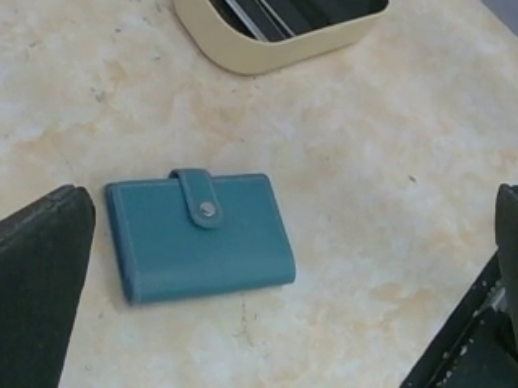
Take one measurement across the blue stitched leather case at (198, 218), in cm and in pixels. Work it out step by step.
True size ≈ 7.6 cm
Edges: (191, 169), (210, 294)
Size in pixels = √((210 − 191)² + (294 − 169)²) = 126 px
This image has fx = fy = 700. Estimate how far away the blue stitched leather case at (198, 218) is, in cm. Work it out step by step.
Depth = focal length × true size / size in pixels = 700 × 7.6 / 126 = 42.2 cm
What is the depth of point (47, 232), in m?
0.123
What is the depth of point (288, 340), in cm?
42.2
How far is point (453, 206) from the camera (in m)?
0.556
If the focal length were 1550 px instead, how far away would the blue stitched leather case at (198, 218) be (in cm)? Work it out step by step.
Depth = focal length × true size / size in pixels = 1550 × 7.6 / 126 = 93.5 cm
